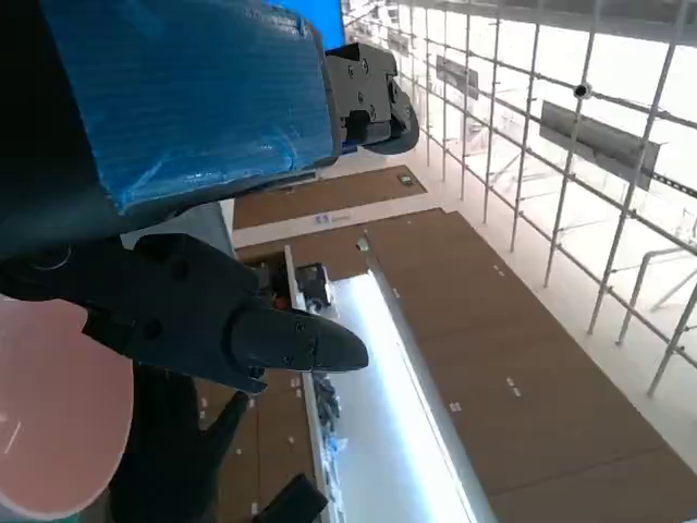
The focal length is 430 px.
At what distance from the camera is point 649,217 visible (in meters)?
2.622

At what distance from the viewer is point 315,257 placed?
3.883 metres

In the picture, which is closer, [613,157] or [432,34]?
[613,157]

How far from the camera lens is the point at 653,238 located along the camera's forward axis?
263.3cm

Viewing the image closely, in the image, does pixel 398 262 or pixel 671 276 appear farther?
pixel 398 262

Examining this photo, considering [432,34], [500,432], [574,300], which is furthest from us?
[432,34]

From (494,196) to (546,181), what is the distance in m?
0.711

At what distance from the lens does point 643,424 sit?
2154 mm

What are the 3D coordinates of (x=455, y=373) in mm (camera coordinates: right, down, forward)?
(648, 650, 2544)

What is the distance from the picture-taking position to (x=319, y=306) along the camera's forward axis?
3376mm

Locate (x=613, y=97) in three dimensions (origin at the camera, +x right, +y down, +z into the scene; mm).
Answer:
(1656, -1036, 2627)

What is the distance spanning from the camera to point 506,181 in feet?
13.045

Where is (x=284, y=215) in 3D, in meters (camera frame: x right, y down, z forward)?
(-0.663, -0.522, 4.554)

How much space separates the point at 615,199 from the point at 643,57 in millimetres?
854

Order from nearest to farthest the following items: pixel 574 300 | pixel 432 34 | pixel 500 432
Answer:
pixel 500 432, pixel 574 300, pixel 432 34

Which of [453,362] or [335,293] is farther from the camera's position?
[335,293]

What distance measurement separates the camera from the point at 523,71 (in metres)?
3.369

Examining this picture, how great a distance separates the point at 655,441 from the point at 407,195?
10.340ft

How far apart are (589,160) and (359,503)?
2.624 meters

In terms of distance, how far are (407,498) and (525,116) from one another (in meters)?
2.983

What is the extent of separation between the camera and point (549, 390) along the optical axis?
2374mm

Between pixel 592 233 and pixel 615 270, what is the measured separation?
0.326 meters

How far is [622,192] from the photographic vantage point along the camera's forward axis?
9.032 feet
